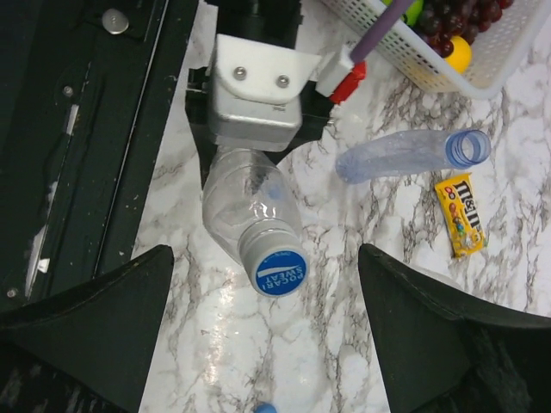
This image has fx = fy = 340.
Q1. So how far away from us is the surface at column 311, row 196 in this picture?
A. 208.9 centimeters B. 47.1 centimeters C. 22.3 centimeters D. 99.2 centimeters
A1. B

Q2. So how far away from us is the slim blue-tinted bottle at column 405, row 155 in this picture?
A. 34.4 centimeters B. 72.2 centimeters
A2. A

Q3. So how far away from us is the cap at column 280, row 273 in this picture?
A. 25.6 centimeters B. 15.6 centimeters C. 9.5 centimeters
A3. B

